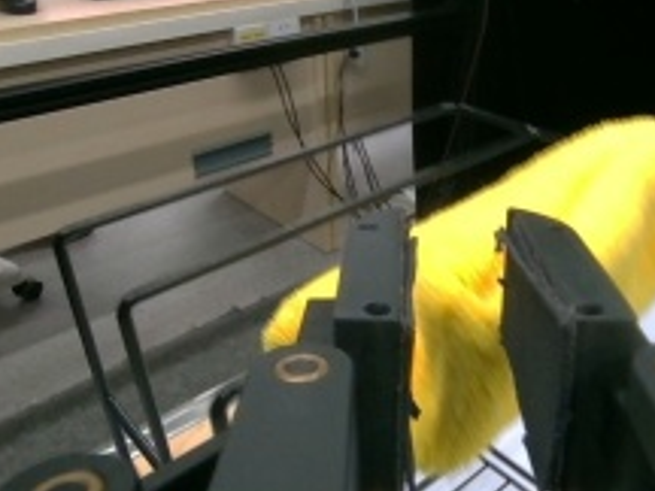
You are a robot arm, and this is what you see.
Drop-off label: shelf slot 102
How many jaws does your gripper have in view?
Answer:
Two
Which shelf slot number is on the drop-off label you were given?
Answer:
Slot 102
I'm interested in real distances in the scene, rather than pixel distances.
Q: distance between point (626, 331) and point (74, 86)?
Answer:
approximately 3.3 ft
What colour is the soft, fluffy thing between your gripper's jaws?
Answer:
Bright yellow
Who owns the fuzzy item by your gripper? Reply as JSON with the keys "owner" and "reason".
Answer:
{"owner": null, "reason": "I can't tell who owns it from a photo."}
